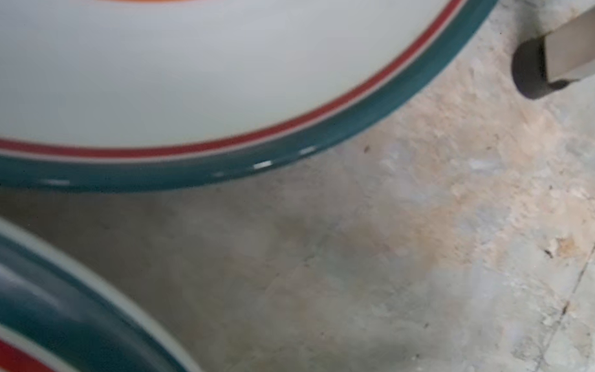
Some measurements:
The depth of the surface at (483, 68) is 12.6 cm.
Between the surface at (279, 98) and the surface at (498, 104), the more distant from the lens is the surface at (498, 104).
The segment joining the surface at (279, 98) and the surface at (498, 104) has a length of 7.0 cm.
